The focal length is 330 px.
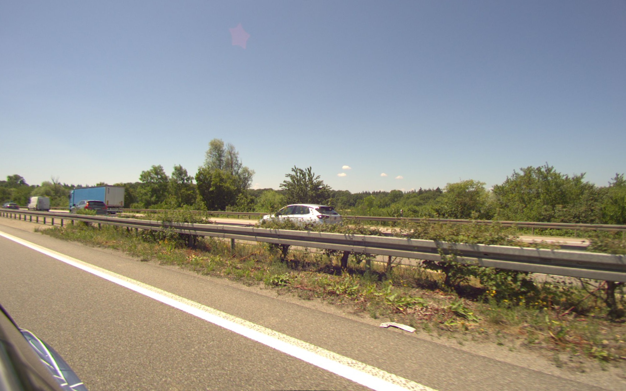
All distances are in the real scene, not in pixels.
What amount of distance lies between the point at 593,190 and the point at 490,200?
22.3 feet

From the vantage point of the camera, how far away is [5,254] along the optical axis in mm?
9217

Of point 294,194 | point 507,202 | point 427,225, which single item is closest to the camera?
point 427,225

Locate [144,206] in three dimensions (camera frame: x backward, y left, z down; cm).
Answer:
(-6405, 3219, 221)

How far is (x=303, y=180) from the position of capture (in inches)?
1727

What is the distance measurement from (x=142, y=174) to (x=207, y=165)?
23.3 meters

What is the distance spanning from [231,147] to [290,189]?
14.1 metres

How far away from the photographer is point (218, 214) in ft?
128

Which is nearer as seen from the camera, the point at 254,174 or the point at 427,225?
the point at 427,225

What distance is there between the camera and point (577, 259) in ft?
12.4

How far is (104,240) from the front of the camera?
1173cm

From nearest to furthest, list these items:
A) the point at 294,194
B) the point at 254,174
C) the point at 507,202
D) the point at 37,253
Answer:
the point at 37,253 → the point at 507,202 → the point at 294,194 → the point at 254,174

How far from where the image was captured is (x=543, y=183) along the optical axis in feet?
75.6

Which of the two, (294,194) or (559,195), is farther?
(294,194)

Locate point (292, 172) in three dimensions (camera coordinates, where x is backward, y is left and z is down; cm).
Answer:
(-4405, 216, -293)

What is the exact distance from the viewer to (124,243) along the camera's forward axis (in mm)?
11540

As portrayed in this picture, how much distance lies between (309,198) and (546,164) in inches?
1025

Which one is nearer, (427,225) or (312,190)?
(427,225)

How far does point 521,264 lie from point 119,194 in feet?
163

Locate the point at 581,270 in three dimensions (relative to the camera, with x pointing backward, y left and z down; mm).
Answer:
(-3757, -3157, 857)

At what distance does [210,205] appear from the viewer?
4656 centimetres

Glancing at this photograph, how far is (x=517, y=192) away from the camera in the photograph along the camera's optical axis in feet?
83.9

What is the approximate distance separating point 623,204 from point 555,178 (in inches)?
160
